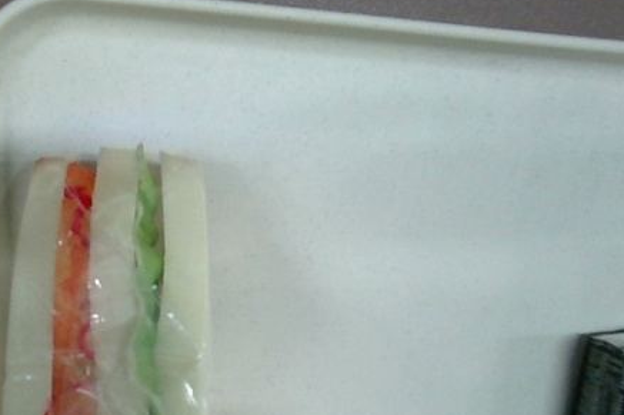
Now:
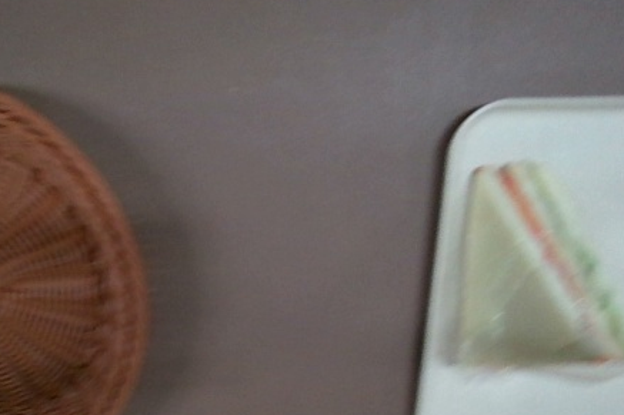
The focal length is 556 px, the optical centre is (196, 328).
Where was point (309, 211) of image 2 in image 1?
out of view
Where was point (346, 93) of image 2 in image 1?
out of view
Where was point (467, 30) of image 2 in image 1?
out of view
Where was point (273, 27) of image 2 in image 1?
out of view
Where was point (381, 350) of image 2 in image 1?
out of view
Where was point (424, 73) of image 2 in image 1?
out of view
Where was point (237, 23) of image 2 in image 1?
out of view
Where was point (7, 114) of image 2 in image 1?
out of view
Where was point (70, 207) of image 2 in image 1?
out of view
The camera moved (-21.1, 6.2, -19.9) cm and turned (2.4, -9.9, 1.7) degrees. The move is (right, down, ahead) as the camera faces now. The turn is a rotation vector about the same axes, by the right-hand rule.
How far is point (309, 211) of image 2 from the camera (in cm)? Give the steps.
In image 1: out of view, so can't triangulate
Estimated depth ≈ 39.6 cm
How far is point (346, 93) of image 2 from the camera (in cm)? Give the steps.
In image 1: out of view, so can't triangulate
Estimated depth ≈ 37.3 cm
